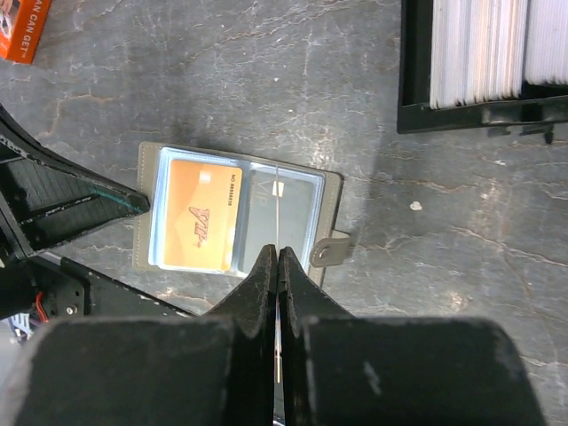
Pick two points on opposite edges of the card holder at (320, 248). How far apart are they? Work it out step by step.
Actual size ≈ 13.8 cm
Opposite edges: (153, 206), (333, 220)
Size in pixels = √((333 − 153)² + (220 − 206)²) = 181 px
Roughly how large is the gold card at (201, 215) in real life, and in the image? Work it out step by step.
Actual size ≈ 8.5 cm
Opposite edges: (197, 268), (206, 164)
Size in pixels = √((206 − 197)² + (268 − 164)²) = 104 px
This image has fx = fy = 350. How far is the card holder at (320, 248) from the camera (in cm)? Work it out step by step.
Depth = focal length × actual size ÷ size in pixels = 350 × 13.8 ÷ 181 = 26.7 cm
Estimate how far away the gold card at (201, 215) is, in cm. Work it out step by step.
Depth = focal length × actual size ÷ size in pixels = 350 × 8.5 ÷ 104 = 28.6 cm
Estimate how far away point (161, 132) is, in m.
0.309
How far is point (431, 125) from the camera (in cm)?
17.7
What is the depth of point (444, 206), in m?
0.227
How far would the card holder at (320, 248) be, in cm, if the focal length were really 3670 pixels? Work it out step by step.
Depth = focal length × actual size ÷ size in pixels = 3670 × 13.8 ÷ 181 = 279.8 cm
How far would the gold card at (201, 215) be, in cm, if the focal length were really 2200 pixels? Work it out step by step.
Depth = focal length × actual size ÷ size in pixels = 2200 × 8.5 ÷ 104 = 179.8 cm
